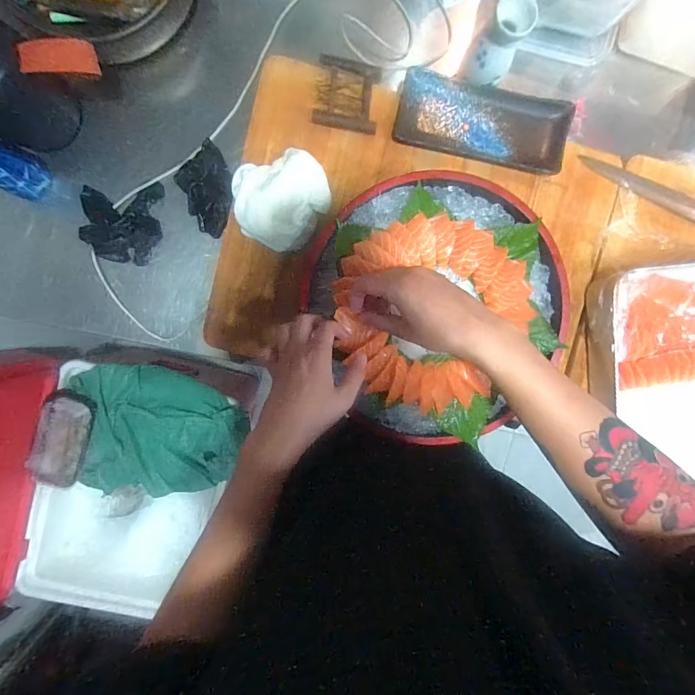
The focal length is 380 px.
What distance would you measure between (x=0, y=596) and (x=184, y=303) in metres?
0.986

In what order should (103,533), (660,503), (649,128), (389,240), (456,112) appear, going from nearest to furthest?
(660,503)
(389,240)
(456,112)
(649,128)
(103,533)

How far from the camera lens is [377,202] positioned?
44.7 centimetres

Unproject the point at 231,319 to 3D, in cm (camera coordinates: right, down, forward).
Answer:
(-15.3, -3.7, 50.3)

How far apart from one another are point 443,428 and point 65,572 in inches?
47.26

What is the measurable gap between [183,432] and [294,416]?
651mm

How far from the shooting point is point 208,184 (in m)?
0.518

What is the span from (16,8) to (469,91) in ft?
1.825

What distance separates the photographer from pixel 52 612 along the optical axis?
105.0cm

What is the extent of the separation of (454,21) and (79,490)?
1312 mm

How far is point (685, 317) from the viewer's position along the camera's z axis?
489 millimetres

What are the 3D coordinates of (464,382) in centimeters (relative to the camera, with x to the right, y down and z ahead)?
(13.6, 4.1, 44.3)

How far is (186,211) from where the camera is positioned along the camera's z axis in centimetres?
52.4

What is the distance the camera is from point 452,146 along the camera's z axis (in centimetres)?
48.9

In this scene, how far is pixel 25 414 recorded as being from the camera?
3.163 ft

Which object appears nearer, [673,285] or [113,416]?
[673,285]

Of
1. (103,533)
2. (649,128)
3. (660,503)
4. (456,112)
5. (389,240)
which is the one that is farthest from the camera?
(103,533)

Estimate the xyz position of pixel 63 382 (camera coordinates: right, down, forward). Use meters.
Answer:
(-0.682, 0.084, 0.919)

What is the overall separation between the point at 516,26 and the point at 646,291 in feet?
1.122

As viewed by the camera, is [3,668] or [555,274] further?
[3,668]

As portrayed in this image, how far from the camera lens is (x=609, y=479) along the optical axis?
1.013ft

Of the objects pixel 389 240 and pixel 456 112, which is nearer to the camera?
pixel 389 240

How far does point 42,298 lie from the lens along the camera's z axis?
859 mm
